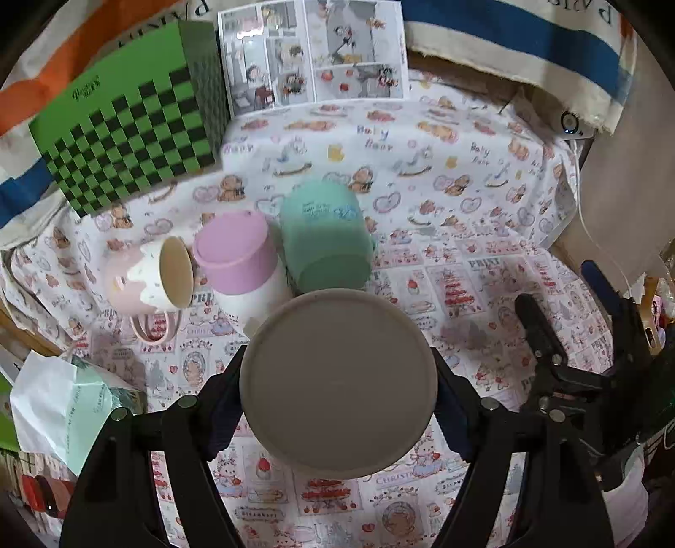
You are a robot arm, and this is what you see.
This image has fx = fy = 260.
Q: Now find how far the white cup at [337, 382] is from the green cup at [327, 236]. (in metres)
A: 0.151 m
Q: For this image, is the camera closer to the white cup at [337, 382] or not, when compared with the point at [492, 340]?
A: Yes
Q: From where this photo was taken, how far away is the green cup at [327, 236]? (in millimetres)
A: 220 mm
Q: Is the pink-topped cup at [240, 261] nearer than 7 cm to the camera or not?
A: No
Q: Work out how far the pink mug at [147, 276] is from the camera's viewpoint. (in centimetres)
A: 20.8 cm
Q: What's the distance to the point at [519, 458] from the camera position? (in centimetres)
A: 16.5 cm
